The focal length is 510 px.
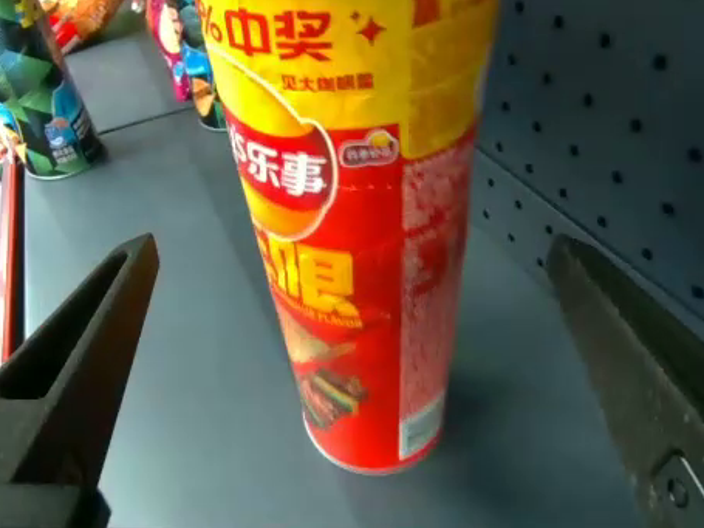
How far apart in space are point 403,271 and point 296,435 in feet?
0.439

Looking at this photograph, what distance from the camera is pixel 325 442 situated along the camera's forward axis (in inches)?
8.65

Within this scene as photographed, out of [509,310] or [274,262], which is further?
[509,310]

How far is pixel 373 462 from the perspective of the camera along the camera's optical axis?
0.216 m

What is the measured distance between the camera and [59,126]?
387 millimetres

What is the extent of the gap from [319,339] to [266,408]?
10.5cm

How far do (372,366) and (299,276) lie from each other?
0.044m

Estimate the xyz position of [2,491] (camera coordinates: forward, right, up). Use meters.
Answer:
(0.060, -0.044, -0.029)

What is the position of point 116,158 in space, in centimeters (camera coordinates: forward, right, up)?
(42.6, -20.3, 9.1)

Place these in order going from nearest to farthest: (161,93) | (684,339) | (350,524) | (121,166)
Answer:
(684,339)
(350,524)
(121,166)
(161,93)

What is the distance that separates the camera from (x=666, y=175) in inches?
8.40

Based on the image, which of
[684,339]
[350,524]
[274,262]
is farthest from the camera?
[350,524]

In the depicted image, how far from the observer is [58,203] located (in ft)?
1.257

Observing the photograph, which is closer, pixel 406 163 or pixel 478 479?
pixel 406 163

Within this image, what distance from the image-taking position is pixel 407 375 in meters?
0.176

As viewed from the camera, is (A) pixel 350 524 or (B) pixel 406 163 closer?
(B) pixel 406 163

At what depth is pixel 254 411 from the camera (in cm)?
24.9

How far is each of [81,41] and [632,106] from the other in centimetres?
64.1

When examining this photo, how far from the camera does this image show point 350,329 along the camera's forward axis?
0.506ft

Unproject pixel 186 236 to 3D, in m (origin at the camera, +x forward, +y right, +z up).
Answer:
(0.348, -0.116, 0.019)

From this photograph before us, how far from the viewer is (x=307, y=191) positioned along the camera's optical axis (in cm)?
12.0

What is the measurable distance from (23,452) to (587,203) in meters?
0.251

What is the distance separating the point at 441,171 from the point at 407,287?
0.037m
